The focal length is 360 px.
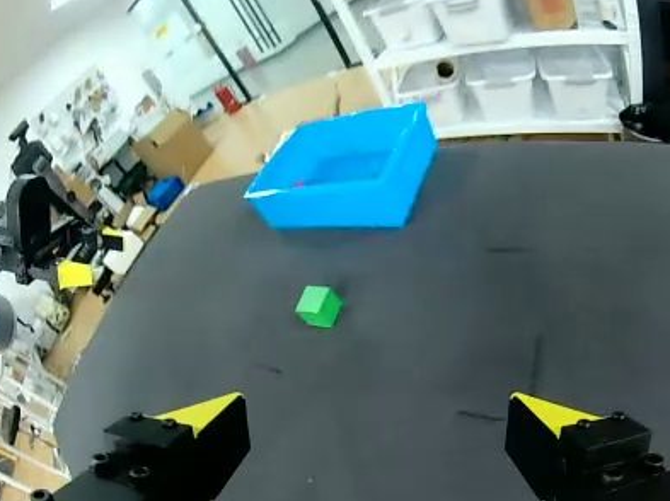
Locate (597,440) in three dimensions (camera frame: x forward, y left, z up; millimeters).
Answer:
(55, -56, -42)

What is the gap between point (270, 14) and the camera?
123.69 inches

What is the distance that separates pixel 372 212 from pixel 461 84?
1291mm

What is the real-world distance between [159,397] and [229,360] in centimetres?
13.8

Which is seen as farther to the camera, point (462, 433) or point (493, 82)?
point (493, 82)

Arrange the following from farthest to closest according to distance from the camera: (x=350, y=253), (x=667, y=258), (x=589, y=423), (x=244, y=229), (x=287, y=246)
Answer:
(x=244, y=229)
(x=287, y=246)
(x=350, y=253)
(x=667, y=258)
(x=589, y=423)

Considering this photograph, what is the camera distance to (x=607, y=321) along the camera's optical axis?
218 mm

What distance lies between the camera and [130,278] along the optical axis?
2.324 ft

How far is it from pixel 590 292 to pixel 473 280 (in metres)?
0.109

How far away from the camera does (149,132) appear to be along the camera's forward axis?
119.92 inches

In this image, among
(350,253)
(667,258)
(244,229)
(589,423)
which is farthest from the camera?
(244,229)

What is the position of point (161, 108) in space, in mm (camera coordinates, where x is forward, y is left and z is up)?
(4206, 2401, 1916)

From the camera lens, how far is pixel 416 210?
408 mm

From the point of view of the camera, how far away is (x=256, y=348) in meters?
0.389

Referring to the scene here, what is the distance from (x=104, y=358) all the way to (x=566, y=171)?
31.40 inches

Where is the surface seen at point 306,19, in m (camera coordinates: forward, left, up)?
(3.085, 0.380, 2.313)

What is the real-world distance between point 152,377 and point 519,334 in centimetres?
47.5

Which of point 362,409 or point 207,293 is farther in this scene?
point 207,293

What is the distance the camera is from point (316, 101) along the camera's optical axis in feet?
9.336

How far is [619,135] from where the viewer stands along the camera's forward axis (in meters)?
1.170

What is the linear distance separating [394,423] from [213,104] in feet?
15.654

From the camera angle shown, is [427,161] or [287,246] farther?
[287,246]

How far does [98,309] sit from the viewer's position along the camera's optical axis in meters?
2.595
